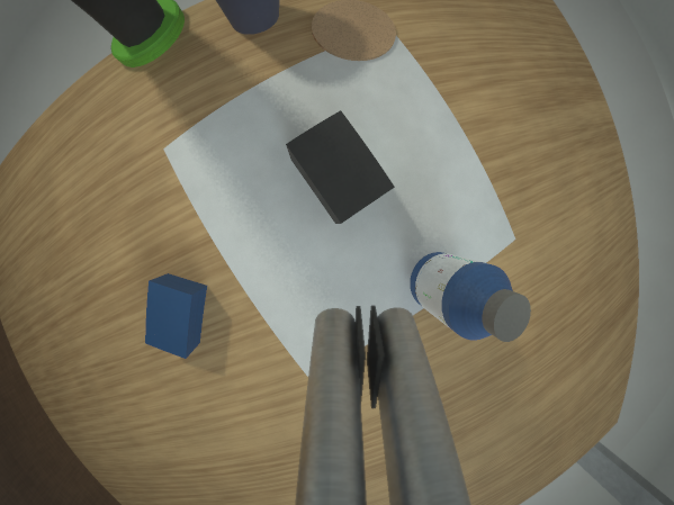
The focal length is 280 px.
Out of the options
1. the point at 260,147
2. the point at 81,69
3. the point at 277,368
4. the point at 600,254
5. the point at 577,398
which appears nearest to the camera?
the point at 260,147

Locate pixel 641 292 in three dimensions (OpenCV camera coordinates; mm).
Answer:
(2642, 345, 1359)

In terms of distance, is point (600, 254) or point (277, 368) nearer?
point (277, 368)

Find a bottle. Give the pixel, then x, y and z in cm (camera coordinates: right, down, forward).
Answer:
[469,297], at (8.3, 2.8, 16.0)

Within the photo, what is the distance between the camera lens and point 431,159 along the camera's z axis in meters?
0.239

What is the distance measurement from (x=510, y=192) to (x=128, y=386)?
1.568 feet

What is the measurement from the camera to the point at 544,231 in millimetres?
259

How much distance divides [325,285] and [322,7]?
0.282 metres

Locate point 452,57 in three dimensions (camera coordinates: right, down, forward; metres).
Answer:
(0.123, -0.207, 0.230)

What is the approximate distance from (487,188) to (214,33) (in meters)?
0.323

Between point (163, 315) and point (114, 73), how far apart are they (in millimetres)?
277

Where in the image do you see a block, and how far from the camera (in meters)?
(339, 167), 0.184 meters

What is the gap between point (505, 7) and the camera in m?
0.225

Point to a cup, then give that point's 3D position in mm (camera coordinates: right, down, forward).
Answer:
(248,6), at (-75, -208, 163)

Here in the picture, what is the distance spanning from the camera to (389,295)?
0.817 ft

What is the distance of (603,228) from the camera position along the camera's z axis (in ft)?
0.887

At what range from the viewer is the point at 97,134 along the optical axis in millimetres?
205

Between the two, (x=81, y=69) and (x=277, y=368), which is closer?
(x=277, y=368)

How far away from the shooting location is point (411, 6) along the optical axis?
0.219m

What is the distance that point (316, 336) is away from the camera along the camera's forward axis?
74 millimetres

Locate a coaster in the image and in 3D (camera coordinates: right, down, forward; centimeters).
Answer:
[353,30], at (1.6, -21.8, 21.5)
